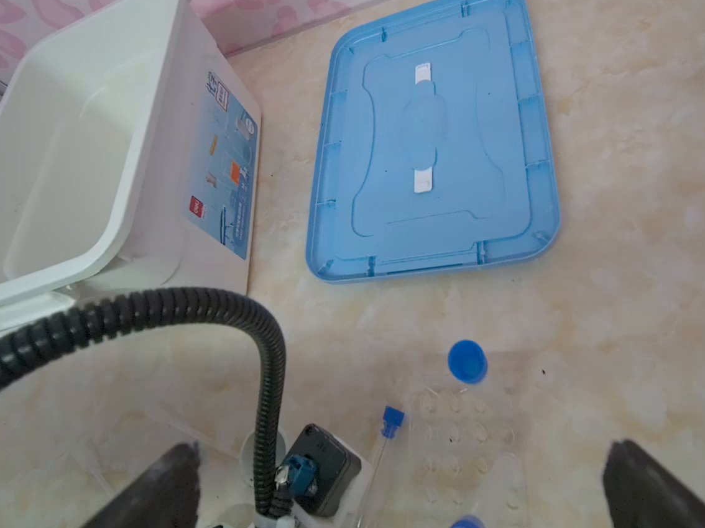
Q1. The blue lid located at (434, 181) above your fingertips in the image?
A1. Yep.

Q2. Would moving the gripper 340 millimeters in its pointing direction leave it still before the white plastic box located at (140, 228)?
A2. Nope.

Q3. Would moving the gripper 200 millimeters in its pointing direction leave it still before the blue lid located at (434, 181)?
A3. Yep.

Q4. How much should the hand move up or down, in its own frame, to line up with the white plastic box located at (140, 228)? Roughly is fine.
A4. Down by 54 millimeters.

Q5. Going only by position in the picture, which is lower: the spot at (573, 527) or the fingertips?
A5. The spot at (573, 527).

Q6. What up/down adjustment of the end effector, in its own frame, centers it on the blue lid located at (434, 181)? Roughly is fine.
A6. Down by 62 millimeters.

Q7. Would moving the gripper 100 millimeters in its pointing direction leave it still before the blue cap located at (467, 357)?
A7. Nope.

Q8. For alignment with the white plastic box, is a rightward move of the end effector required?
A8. Nope.

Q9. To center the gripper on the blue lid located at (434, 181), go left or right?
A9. Right.

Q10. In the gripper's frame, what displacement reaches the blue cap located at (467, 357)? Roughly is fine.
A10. Right by 31 millimeters, down by 40 millimeters and forward by 76 millimeters.

